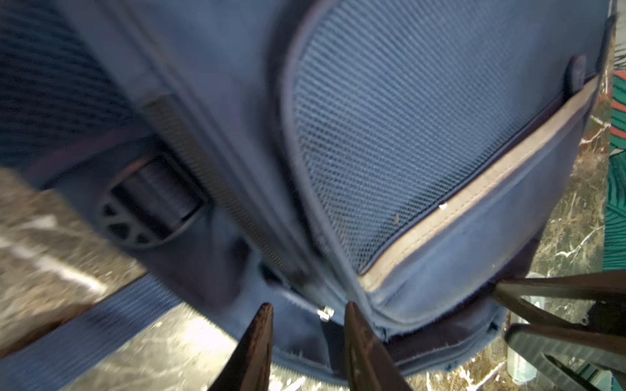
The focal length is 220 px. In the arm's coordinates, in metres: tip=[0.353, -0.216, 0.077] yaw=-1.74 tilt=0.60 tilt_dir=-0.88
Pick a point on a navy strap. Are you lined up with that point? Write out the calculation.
Navy strap: at (51, 363)
Spot straight below the gripper: (288, 293)
Offset right in the picture: about -0.108 m
Offset up in the picture: about -0.030 m
Picture right, in the arm's axes = (cos(yaw), sin(yaw)) = (cos(-1.74), sin(-1.74)) = (-0.168, -0.986)
Picture up, in the arm's axes = (-sin(yaw), cos(yaw)) = (0.986, -0.168)
Move = offset right * picture right + offset up * picture up = -0.108 * (-0.168, -0.986) + (-0.030) * (0.986, -0.168) = (-0.011, 0.112) m
Goal = tip + move = (0.353, -0.216) + (-0.011, 0.112) = (0.342, -0.104) m
Distance to move = sqrt((-0.011)^2 + 0.112^2) = 0.113 m
Lined up (within 0.02 m)? 0.113 >= 0.02, so no
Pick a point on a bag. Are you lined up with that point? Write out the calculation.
Bag: at (316, 155)
Spot straight below the gripper: (288, 293)
Offset right in the picture: about -0.004 m
Offset up in the picture: about 0.062 m
Picture right, in the arm's axes = (cos(yaw), sin(yaw)) = (cos(-1.74), sin(-1.74)) = (-0.168, -0.986)
Picture up, in the arm's axes = (-sin(yaw), cos(yaw)) = (0.986, -0.168)
Move = offset right * picture right + offset up * picture up = -0.004 * (-0.168, -0.986) + 0.062 * (0.986, -0.168) = (0.062, -0.006) m
Goal = tip + move = (0.353, -0.216) + (0.062, -0.006) = (0.415, -0.222) m
Distance to move = sqrt(0.062^2 + (-0.006)^2) = 0.062 m
Lined up (within 0.02 m)? 0.062 >= 0.02, so no
